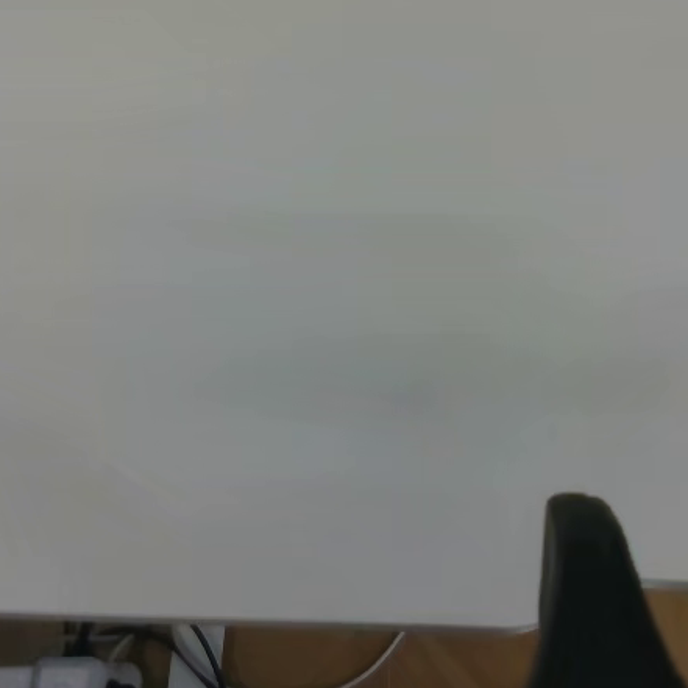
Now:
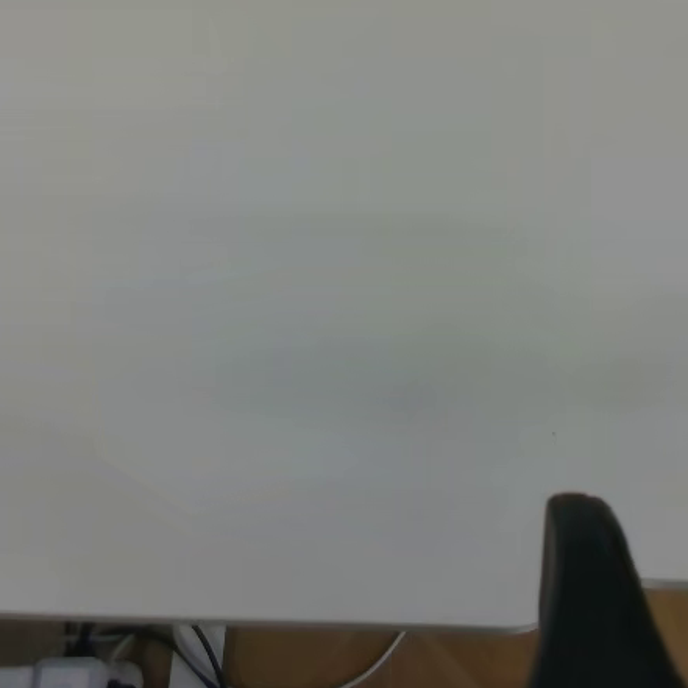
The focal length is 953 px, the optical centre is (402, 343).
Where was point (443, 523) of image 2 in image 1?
[442, 523]
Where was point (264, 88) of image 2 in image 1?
[263, 87]
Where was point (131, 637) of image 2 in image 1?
[130, 637]
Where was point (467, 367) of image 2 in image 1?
[466, 367]
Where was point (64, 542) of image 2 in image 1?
[62, 542]
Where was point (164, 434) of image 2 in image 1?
[162, 434]
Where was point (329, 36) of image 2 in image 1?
[329, 36]
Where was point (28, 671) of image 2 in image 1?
[28, 671]
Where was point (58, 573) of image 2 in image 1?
[56, 573]
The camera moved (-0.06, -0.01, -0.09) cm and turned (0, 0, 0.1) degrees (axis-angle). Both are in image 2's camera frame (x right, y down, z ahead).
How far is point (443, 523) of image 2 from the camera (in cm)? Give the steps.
Match in image 1: (442, 523)
Lens distortion: small
Without the rotation = (442, 523) rotated by (0, 0, -0.1) degrees = (442, 523)
Shift in x = 442 - 443 = -1 px, too small to triangulate
Estimated depth ~ 47.9 cm
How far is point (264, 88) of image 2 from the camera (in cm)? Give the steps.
Match in image 1: (263, 87)
Lens distortion: small
Without the rotation = (263, 87) rotated by (0, 0, -0.1) degrees = (263, 87)
Shift in x = 263 - 264 = -1 px, too small to triangulate
Estimated depth ~ 58.5 cm
